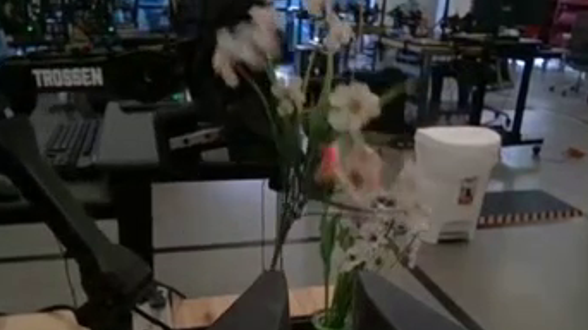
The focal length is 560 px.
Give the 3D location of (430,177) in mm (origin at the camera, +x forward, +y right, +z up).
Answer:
(3164, 759, -76)

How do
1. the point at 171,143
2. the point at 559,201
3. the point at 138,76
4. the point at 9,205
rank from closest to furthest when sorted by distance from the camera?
the point at 171,143, the point at 138,76, the point at 9,205, the point at 559,201

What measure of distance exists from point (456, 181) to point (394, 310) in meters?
3.155

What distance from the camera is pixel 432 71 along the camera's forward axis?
5.238 meters

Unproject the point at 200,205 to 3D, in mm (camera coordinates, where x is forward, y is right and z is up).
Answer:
(3525, -598, -259)

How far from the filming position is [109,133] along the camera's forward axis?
4.463 ft

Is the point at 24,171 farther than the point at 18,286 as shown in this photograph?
No

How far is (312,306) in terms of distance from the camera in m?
0.906

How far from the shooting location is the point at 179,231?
3147 mm

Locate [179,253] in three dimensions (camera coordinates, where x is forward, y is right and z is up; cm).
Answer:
(290.3, -60.4, -46.7)

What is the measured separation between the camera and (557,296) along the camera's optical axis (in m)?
2.742

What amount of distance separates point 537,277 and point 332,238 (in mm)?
2684

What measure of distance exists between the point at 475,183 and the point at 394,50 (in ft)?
8.728

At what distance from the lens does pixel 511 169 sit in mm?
4658

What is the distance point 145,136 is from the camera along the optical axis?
1.344 m

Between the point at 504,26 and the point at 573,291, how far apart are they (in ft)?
8.997

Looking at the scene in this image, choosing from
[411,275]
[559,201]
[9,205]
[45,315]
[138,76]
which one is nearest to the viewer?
[138,76]

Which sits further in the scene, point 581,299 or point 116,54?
point 581,299

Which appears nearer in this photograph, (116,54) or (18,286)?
(116,54)

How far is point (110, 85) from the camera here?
60.8 centimetres

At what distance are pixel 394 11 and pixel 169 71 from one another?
5.418 meters

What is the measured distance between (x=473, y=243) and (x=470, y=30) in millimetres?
2443

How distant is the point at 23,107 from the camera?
664 millimetres
